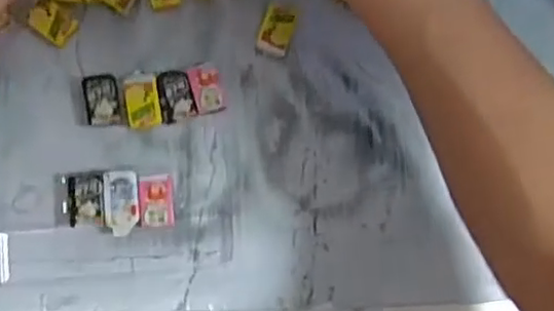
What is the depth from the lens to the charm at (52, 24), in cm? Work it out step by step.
Edges: (34, 5), (73, 35)
Physical size across the view ~ 2.5 cm
Apparent size = sqrt((73 - 34)**2 + (35 - 5)**2) = 49 px
Focal length ~ 670 px
Depth = focal length * physical size / apparent size = 670 * 2.5 / 49 = 34.2 cm
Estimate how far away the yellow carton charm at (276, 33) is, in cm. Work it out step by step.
Edges: (286, 5), (270, 55)
Physical size across the view ~ 2.8 cm
Apparent size = sqrt((286 - 270)**2 + (55 - 5)**2) = 52 px
Depth = focal length * physical size / apparent size = 670 * 2.8 / 52 = 36.1 cm
